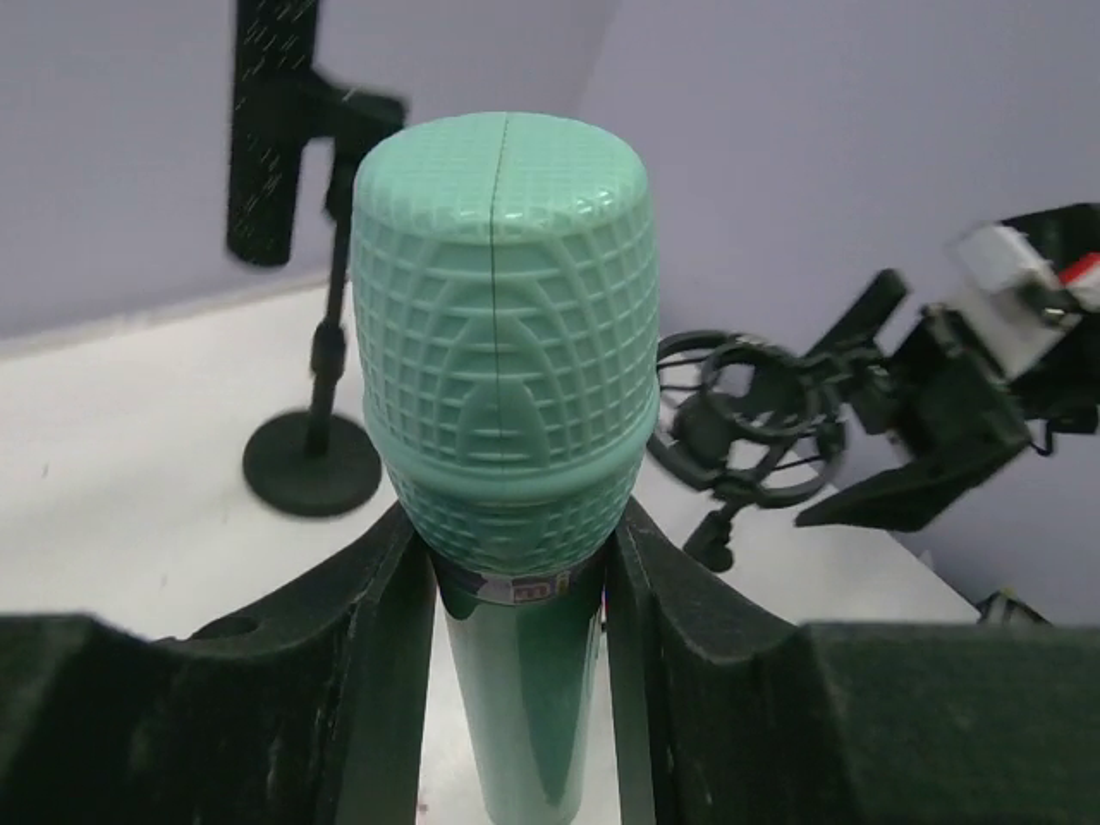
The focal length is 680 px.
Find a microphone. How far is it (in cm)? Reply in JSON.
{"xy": [506, 253], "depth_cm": 7.7}
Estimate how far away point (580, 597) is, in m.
0.126
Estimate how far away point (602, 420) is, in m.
0.094
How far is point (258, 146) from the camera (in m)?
0.355
